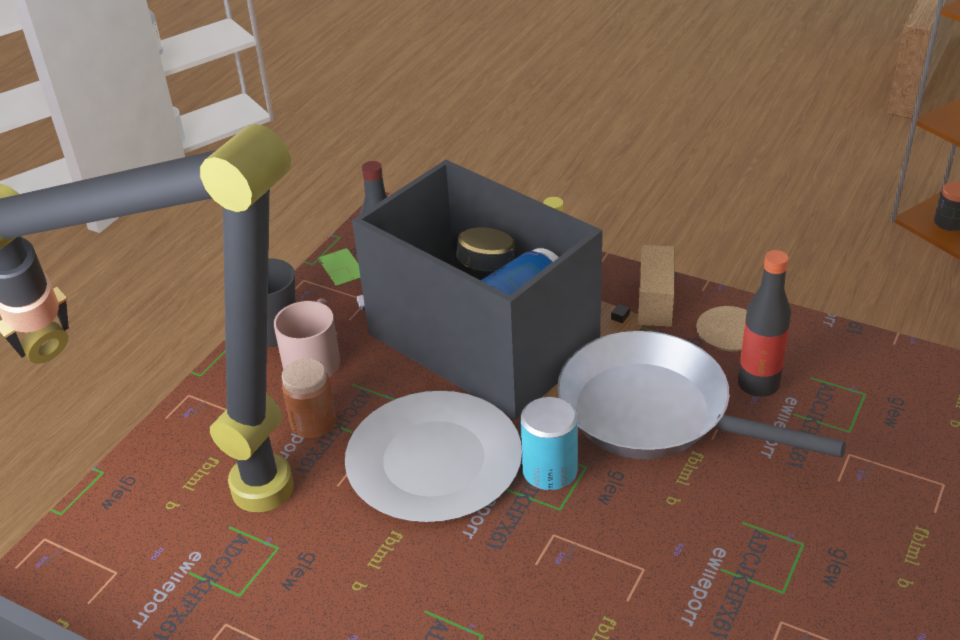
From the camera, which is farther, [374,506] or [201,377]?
[201,377]

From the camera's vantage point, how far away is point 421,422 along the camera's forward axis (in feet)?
5.564

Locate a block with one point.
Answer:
[620,313]

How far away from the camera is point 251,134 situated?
1216 millimetres

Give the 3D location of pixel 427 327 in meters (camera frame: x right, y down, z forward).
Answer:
(-0.076, 0.011, 1.725)

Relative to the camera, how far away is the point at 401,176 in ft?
11.079

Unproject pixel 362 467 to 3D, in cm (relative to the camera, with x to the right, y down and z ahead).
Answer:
(-16.1, 20.2, 162.6)

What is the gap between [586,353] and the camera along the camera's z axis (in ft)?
5.714

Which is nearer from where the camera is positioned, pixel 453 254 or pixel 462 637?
pixel 462 637

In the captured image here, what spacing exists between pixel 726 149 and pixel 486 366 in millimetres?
1943

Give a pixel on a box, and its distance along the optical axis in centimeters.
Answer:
(656, 285), 180.5 centimeters

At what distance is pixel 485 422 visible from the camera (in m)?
1.681

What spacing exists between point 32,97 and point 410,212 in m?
1.920

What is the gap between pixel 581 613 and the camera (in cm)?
144.2

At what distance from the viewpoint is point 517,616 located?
144.3 centimetres

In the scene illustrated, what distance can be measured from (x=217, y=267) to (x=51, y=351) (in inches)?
56.46

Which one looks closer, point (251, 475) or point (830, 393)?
point (251, 475)

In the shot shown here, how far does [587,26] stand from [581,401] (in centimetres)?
256.6

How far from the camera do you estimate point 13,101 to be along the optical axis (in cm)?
326.3
